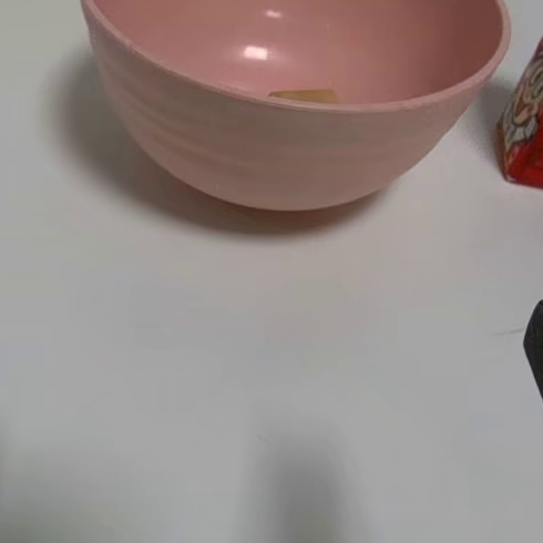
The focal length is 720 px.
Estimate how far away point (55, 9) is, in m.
0.366
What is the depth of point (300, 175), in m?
0.232
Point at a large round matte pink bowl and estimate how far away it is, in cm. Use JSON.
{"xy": [226, 28], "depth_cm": 31.9}
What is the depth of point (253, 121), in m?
0.213
